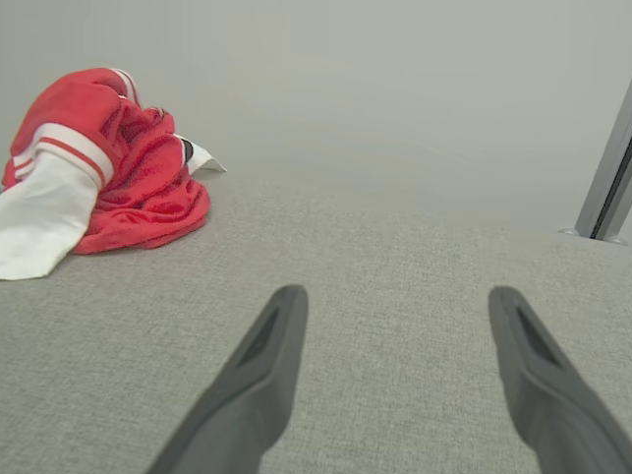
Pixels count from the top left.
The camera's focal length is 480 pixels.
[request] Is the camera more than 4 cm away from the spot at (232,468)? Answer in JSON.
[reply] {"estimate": true}
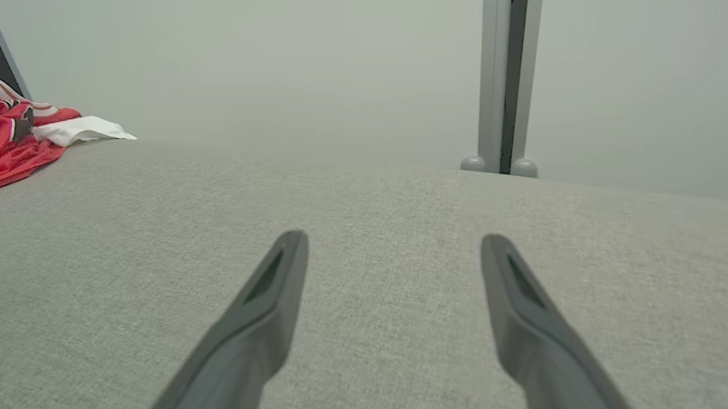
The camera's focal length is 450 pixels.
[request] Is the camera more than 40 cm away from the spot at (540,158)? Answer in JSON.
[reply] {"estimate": true}
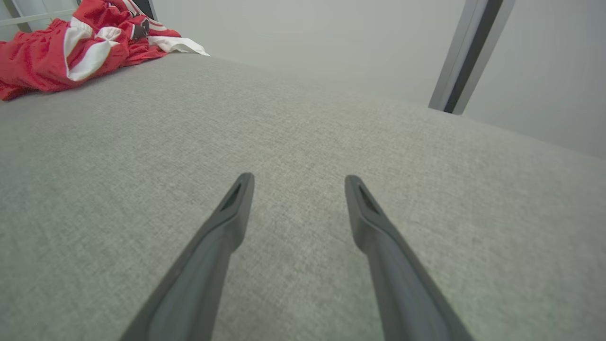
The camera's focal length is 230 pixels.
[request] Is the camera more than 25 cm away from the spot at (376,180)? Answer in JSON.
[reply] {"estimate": false}
